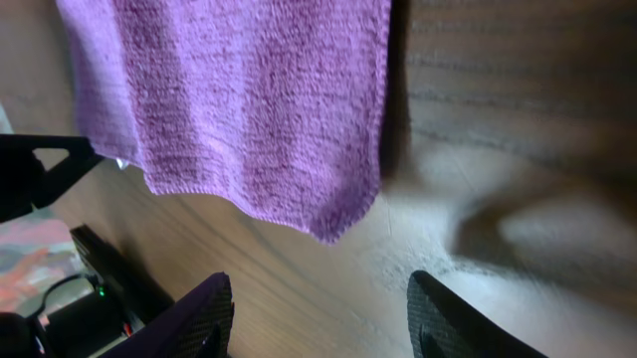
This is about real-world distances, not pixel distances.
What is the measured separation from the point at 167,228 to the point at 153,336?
0.221 meters

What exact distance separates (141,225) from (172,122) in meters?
0.179

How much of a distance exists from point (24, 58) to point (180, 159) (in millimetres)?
377

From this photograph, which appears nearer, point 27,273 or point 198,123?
point 198,123

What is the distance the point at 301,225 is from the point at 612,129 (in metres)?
0.094

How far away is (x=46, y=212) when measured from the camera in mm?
996

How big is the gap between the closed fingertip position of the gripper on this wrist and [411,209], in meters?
0.041

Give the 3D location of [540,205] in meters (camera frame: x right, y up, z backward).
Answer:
(0.056, -0.007, -0.080)

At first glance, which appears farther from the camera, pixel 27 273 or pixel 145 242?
pixel 27 273

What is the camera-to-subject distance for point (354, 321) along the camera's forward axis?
144 millimetres

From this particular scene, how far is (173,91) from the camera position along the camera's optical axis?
165 mm

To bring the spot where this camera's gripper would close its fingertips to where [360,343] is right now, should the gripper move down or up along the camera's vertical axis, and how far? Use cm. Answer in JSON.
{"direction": "down", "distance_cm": 4.1}

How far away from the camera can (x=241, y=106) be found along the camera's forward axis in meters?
0.126

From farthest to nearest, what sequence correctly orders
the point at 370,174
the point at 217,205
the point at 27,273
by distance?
the point at 27,273, the point at 217,205, the point at 370,174

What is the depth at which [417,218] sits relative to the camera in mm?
104

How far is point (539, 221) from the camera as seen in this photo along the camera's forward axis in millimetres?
81

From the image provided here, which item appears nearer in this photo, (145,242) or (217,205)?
(217,205)

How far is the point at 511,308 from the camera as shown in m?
0.094

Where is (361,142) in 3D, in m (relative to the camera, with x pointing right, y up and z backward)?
(0.014, 0.010, -0.096)

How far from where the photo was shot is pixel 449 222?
0.320 feet

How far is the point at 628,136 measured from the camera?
0.065m

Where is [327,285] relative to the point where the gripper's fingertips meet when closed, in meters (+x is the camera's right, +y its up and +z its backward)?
(0.006, -0.015, -0.053)

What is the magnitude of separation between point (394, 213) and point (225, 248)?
13.0cm

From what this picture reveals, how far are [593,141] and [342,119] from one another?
0.203ft

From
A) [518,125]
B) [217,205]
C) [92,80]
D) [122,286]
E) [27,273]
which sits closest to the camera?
[518,125]

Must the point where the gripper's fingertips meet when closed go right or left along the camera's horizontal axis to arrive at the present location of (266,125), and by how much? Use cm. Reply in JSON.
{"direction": "left", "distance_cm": 1.9}

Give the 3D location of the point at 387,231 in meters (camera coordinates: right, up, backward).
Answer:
(0.026, -0.019, -0.114)
